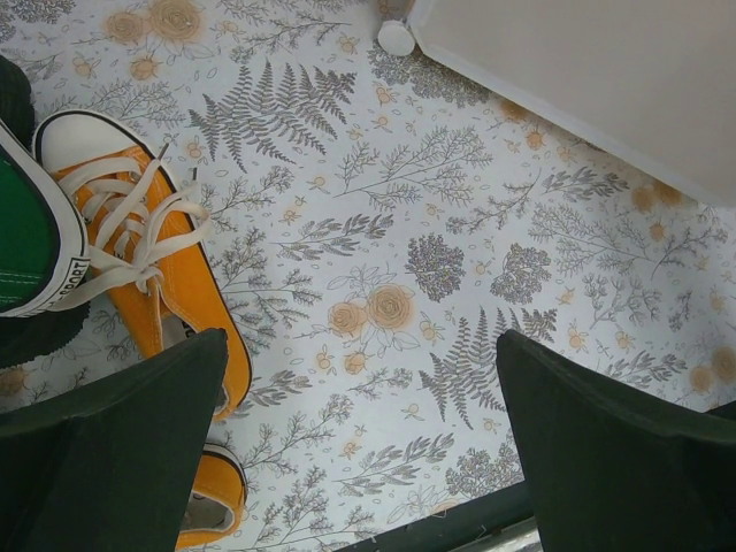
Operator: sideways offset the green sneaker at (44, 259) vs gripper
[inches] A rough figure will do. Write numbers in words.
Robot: left by five inches
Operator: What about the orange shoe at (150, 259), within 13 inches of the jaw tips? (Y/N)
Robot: Y
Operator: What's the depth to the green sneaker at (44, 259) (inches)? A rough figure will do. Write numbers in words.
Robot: eight inches
